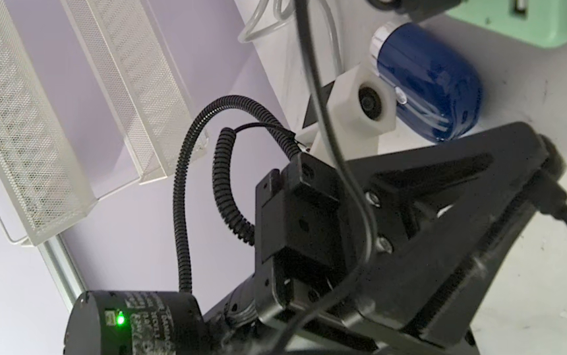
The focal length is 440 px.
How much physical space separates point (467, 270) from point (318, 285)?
5.6cm

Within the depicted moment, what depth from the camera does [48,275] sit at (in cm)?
67.3

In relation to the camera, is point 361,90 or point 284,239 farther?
point 361,90

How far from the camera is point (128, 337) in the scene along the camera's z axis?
0.661 ft

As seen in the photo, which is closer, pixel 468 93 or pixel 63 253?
pixel 468 93

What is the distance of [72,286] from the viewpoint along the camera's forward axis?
0.680 metres

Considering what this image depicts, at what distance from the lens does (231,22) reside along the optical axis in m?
0.702

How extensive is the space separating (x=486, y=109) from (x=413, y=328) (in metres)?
0.142

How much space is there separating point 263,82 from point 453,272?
601 mm

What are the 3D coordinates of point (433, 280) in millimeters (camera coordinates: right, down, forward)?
(49, 31, 158)

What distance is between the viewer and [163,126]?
562mm

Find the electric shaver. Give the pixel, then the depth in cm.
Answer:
(434, 86), 25.1 cm

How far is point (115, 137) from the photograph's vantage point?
0.665 meters

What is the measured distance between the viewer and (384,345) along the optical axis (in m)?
0.174

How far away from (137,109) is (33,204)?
215mm

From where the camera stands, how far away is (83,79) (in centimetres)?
64.2

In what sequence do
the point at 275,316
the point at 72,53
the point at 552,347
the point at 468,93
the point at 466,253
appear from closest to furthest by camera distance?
the point at 466,253
the point at 275,316
the point at 468,93
the point at 552,347
the point at 72,53

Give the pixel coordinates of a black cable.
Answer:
(314, 66)

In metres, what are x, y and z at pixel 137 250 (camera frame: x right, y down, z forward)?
(-0.238, 0.106, 0.714)
